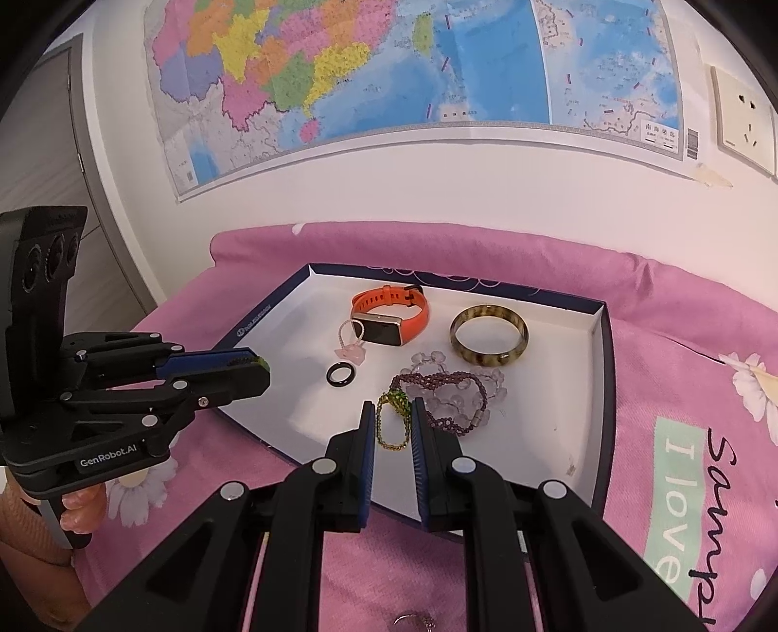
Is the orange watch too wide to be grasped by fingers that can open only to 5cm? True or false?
true
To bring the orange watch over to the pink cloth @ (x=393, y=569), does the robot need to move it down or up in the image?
down
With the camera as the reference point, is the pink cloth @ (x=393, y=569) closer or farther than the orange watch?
closer
